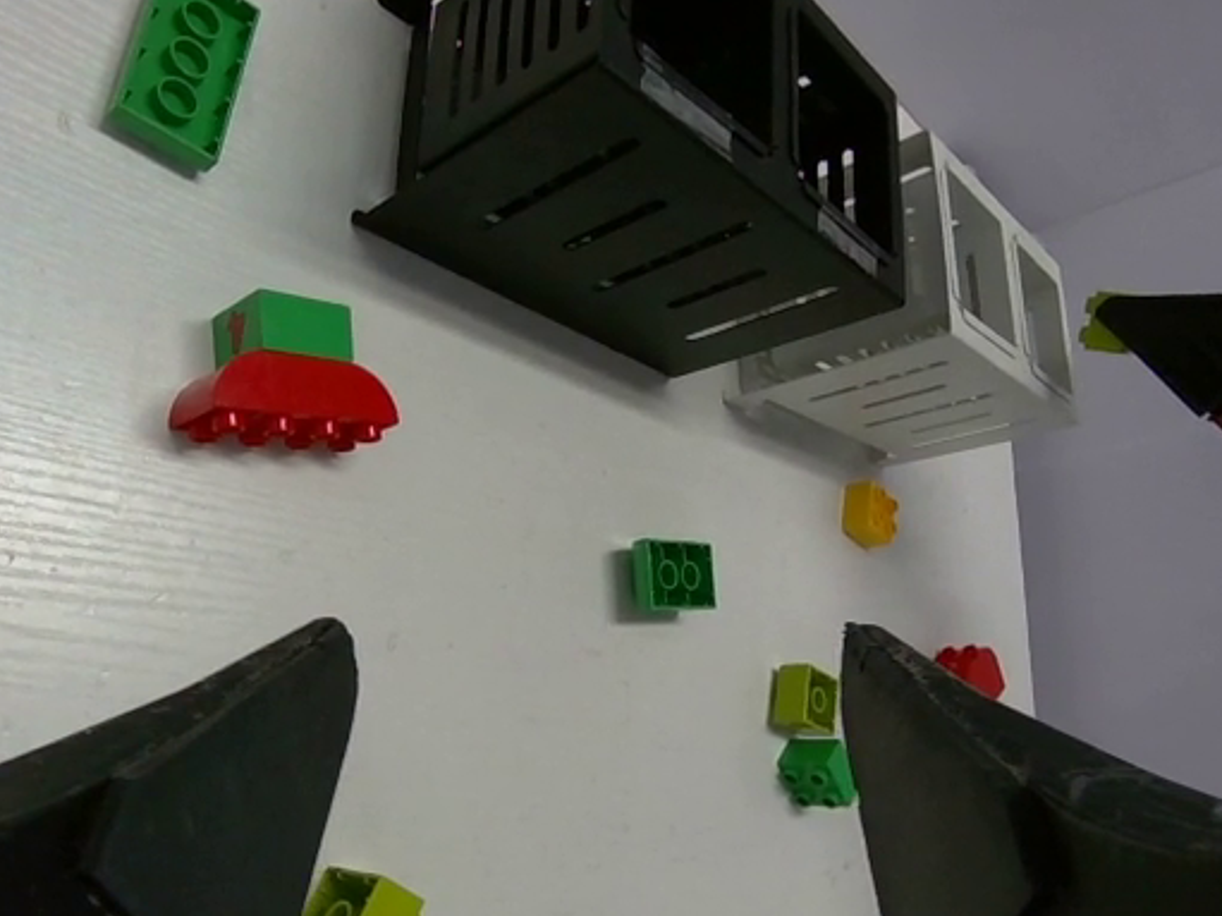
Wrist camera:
### Suppose the wrist-camera picture is spun 180 degrees. Of the green lego @ (180, 80) or the red arched lego @ (271, 395), which ends up closer to the image's top?
the red arched lego

### Where would you grab the red arched lego @ (271, 395), its left or right side, to pull it out toward the nearest side edge of the image?
left

### If the camera turned away from the red arched lego @ (271, 395) by mistake, from which edge of the view would the red arched lego @ (271, 395) leave, right or left?
left

